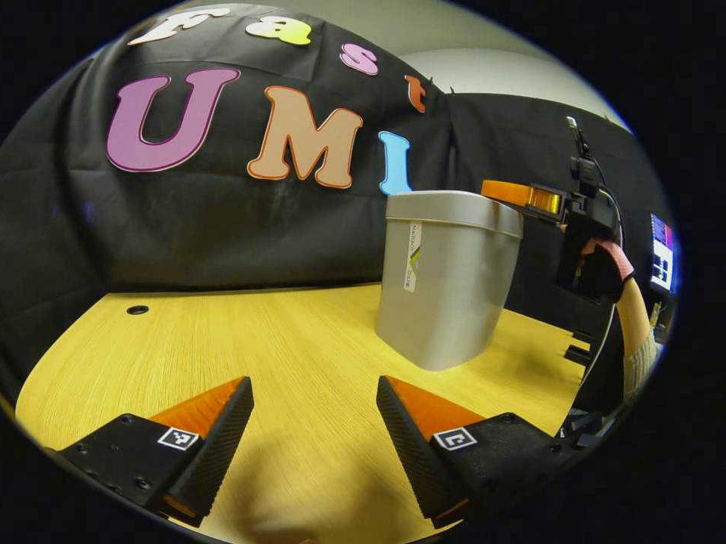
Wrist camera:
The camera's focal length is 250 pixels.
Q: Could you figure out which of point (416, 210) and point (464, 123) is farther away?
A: Point (464, 123)
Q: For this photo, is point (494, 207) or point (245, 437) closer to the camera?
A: Point (245, 437)
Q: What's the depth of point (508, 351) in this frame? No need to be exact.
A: 41 cm
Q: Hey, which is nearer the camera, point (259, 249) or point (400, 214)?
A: Point (400, 214)
